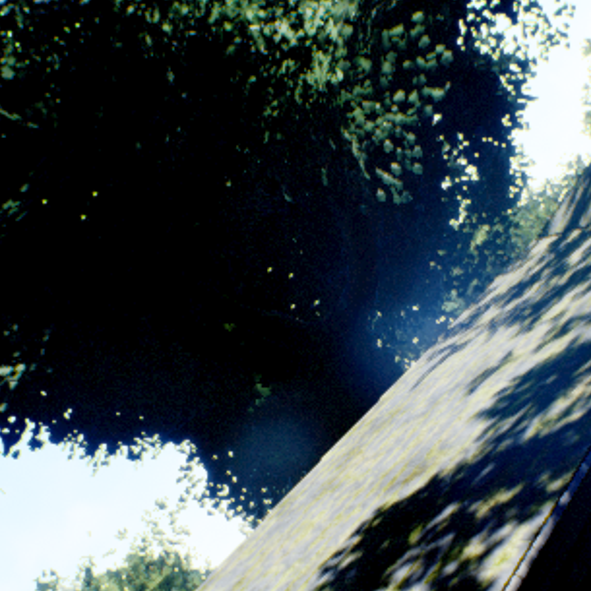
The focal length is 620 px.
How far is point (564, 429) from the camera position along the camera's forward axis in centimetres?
497

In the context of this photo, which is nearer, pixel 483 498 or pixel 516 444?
pixel 483 498

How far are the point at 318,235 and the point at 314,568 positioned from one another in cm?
1799

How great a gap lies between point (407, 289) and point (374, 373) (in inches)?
167

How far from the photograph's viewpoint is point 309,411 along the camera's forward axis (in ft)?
79.0

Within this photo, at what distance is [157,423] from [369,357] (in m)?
8.08

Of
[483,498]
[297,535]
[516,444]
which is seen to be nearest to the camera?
[483,498]

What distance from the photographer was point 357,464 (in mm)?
8918

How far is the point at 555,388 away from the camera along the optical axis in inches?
234

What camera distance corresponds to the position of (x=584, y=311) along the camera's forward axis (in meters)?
7.55

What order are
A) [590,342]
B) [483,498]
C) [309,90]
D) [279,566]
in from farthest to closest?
[309,90], [279,566], [590,342], [483,498]

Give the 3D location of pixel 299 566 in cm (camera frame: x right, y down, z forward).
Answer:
(5, 312, 672)

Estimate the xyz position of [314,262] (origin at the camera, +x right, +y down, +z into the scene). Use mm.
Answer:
(847, -1086, 24015)

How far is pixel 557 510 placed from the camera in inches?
163

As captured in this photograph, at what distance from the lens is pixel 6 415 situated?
58.7ft

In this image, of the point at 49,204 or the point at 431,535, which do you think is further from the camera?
the point at 49,204

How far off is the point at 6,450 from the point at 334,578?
16.2 meters

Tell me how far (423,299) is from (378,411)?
1427cm

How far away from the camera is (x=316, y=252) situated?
23.5 meters

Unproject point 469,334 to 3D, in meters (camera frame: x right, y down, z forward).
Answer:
(3.31, 0.77, 11.41)

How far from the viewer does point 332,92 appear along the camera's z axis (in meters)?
16.5

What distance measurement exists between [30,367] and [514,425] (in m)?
12.2

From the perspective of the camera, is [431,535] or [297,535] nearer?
[431,535]
